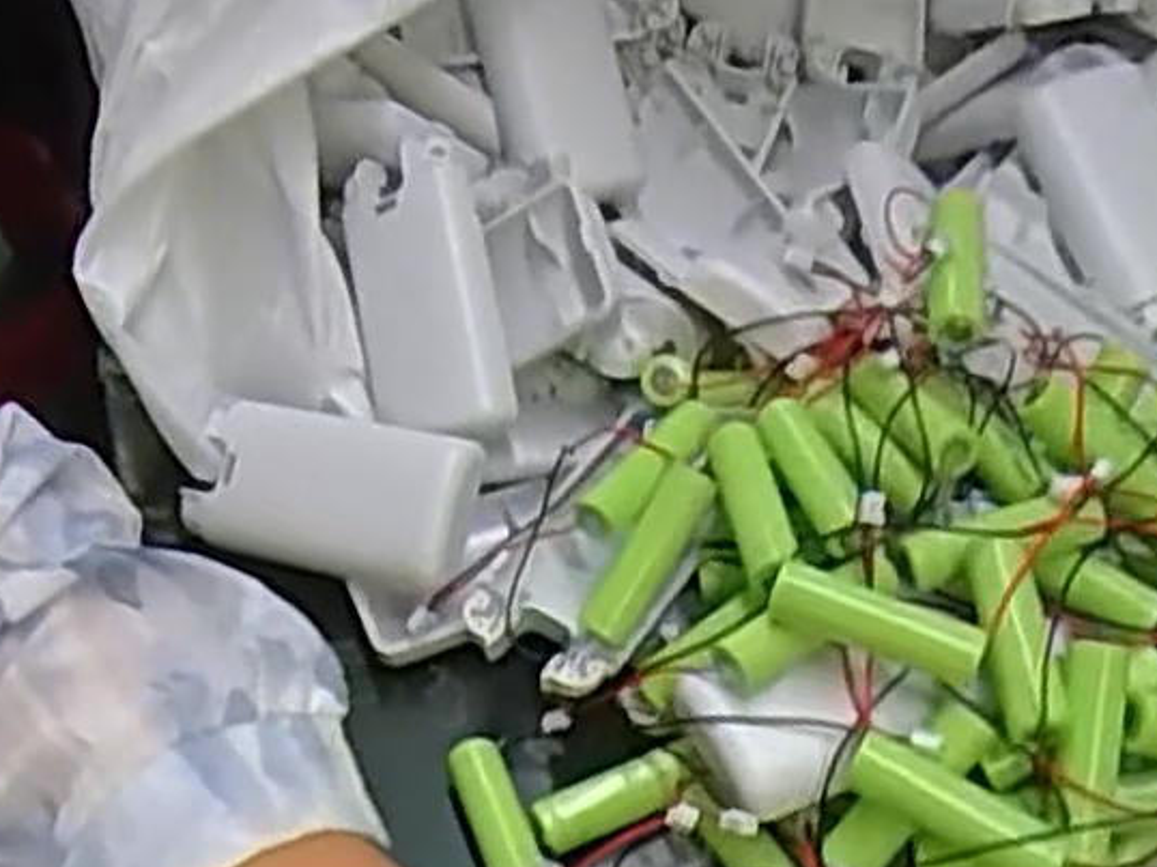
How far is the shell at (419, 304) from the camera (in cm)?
47.0
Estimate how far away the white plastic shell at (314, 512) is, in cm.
45.5
